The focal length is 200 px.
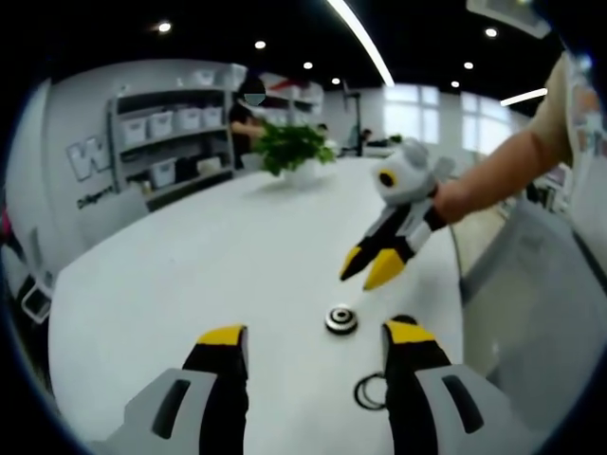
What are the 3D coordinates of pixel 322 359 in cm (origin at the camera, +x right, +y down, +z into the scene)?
(1.4, 14.9, 20.3)

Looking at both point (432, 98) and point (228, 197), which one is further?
point (432, 98)

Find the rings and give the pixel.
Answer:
(370, 391)

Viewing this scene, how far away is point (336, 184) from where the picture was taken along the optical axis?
2.951 feet

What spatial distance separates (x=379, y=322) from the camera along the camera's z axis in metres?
0.243

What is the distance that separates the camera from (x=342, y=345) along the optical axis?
21.8 centimetres

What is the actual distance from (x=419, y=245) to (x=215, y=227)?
54.8cm

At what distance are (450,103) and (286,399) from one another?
5590 mm

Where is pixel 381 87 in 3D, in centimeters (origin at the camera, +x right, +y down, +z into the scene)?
(176.3, -362.6, 385.9)

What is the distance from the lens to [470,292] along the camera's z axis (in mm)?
261

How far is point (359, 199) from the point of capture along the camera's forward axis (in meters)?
0.692

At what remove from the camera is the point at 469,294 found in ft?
0.866

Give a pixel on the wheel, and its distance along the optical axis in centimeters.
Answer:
(341,320), 23.1 centimeters

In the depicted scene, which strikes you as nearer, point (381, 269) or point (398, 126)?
point (381, 269)

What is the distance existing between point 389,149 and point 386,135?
1415 mm

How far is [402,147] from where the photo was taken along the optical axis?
0.221 metres

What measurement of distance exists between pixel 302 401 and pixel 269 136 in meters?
0.872

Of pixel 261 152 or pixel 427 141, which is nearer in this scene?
pixel 261 152

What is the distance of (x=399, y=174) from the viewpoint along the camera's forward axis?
22.2 centimetres
